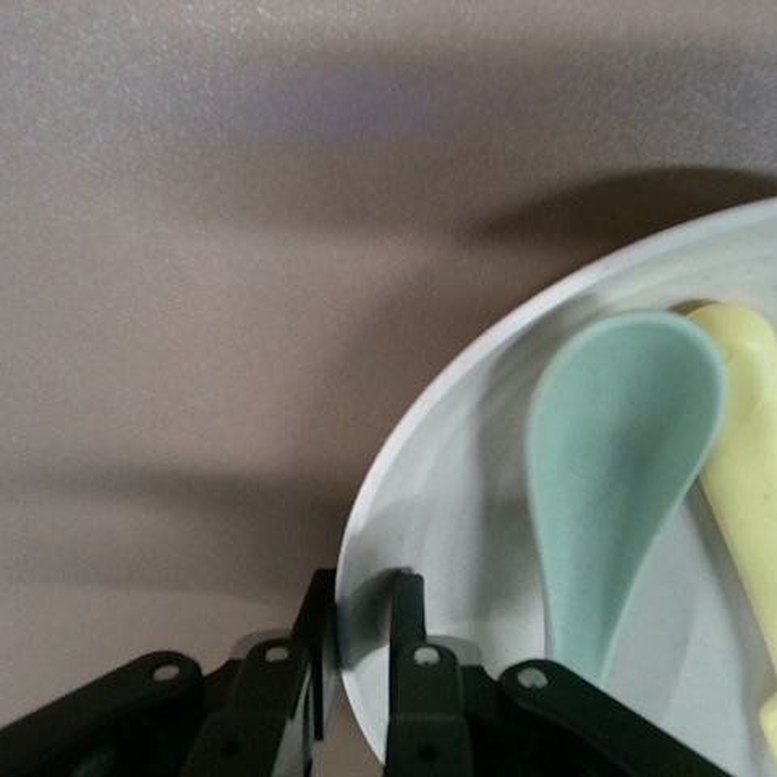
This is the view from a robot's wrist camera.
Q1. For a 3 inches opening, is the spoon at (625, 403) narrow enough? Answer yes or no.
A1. yes

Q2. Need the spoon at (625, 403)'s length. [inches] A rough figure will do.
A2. 3 inches end to end.

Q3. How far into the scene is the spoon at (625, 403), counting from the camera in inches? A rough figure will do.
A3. The depth is 5 inches.

